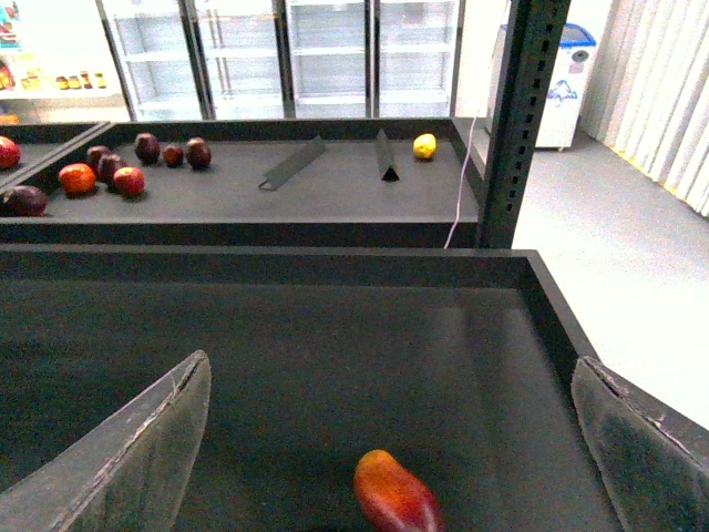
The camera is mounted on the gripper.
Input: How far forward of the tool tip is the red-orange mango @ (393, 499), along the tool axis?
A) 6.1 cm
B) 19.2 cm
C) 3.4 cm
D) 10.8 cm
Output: B)
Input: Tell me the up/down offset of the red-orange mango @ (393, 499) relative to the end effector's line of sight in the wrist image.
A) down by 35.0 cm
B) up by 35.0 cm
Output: A)
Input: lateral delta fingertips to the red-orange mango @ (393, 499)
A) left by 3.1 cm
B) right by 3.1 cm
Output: B)
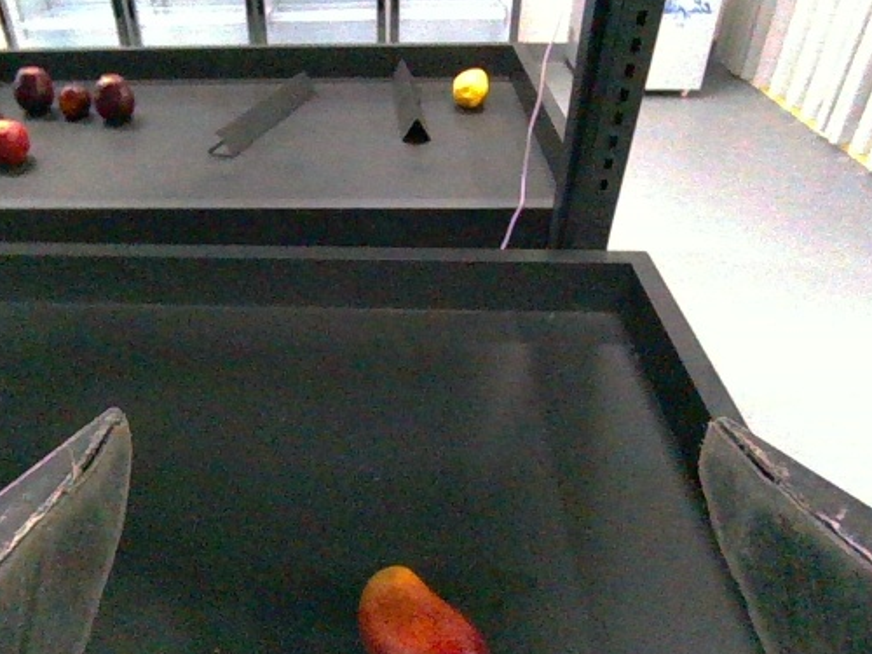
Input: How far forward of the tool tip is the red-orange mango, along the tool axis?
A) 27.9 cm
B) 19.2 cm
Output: B)
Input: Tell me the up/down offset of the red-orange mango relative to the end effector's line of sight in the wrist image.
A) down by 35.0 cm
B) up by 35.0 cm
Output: A)
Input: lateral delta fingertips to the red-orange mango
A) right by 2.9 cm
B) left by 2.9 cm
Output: A)
